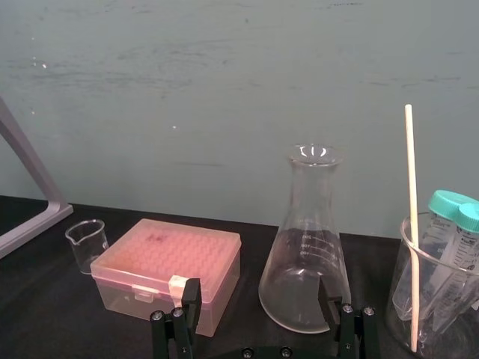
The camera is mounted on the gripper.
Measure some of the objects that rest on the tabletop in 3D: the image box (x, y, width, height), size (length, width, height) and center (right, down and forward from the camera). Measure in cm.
1. pink pipette tip box: [91, 219, 150, 118]; [11.6, 8.4, 5.4]; [-6.3, 9.2, 28.4] cm

